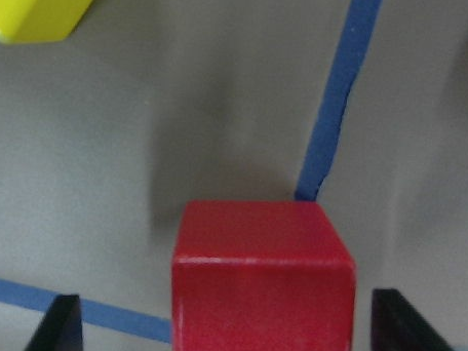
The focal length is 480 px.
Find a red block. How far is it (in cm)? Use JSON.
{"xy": [264, 269], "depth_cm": 12.6}
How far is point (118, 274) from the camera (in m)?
0.18
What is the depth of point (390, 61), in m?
0.16
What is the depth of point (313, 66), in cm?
16.4
